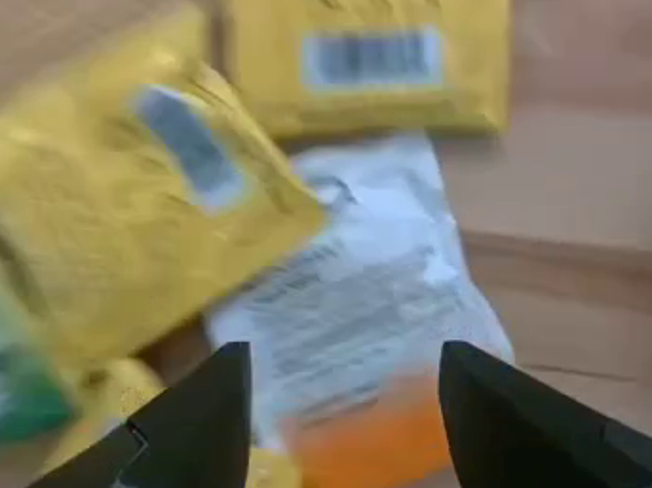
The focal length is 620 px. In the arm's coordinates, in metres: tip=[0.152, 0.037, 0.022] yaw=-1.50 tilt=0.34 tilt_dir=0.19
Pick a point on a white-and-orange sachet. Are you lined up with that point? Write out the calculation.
White-and-orange sachet: pixel (358, 342)
Spot straight below the gripper: (350, 344)
Error right in the picture ≈ 0.002 m
Error up in the picture ≈ 0.000 m
Picture right, in the arm's axes = (cos(yaw), sin(yaw)) = (cos(-1.50), sin(-1.50)) = (0.071, -0.997)
Picture up, in the arm's axes = (-sin(yaw), cos(yaw)) = (0.997, 0.071)
Move = error right * picture right + error up * picture up = 0.002 * (0.071, -0.997) + 0.000 * (0.997, 0.071) = (0.000, -0.002) m
New position = tip + move = (0.152, 0.037) + (0.000, -0.002) = (0.152, 0.035) m
Length of the move = sqrt(0.000^2 + (-0.002)^2) = 0.002 m
Lined up (within 0.02 m)? 0.002 < 0.02, so yes
